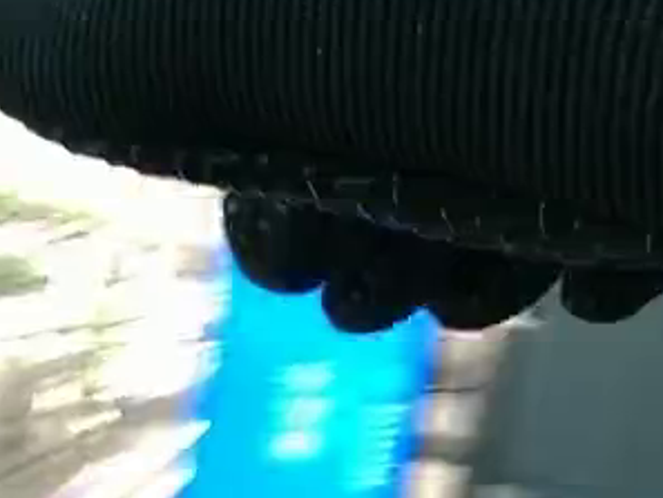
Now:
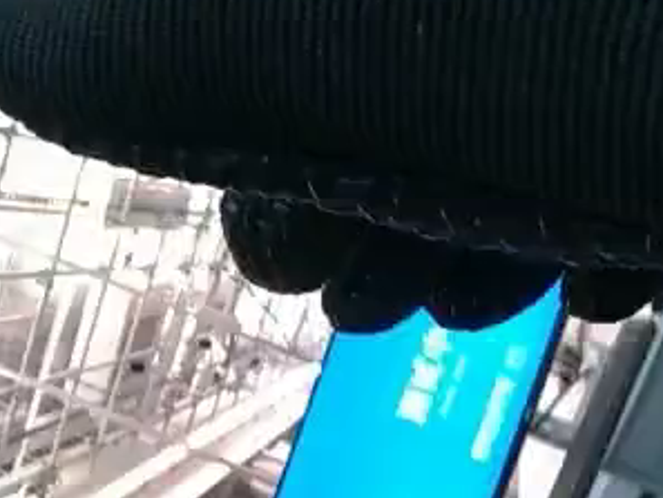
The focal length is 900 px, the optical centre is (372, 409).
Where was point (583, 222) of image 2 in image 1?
on the gripper
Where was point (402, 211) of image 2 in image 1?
on the gripper
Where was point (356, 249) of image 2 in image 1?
on the gripper
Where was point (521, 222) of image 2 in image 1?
on the gripper
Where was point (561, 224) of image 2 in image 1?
on the gripper
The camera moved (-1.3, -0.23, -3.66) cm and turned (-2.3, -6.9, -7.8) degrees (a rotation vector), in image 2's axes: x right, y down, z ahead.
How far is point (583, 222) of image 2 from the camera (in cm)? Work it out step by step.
In image 1: it moves with the camera, so can't triangulate
Depth by eye ≈ 6.5 cm
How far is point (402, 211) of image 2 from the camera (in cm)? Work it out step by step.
In image 1: it moves with the camera, so can't triangulate
Depth by eye ≈ 7.1 cm
